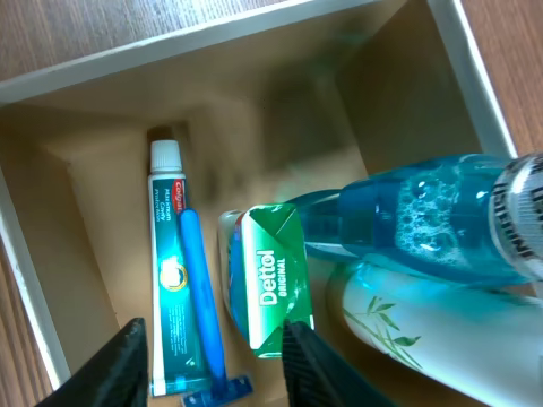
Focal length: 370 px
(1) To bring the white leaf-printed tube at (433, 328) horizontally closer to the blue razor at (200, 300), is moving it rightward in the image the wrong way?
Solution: yes
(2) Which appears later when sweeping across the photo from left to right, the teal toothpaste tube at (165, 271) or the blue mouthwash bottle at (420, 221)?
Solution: the blue mouthwash bottle
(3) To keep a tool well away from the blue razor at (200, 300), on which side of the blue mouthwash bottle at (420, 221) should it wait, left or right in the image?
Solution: right
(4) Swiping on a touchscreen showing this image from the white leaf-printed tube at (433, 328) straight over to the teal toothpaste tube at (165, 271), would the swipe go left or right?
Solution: left
